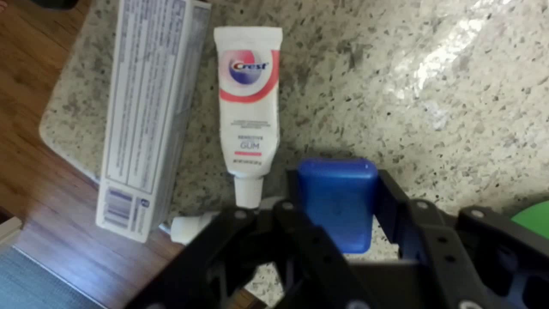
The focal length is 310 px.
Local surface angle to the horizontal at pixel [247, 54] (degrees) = 4
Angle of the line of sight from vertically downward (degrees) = 21
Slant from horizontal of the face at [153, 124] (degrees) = 1
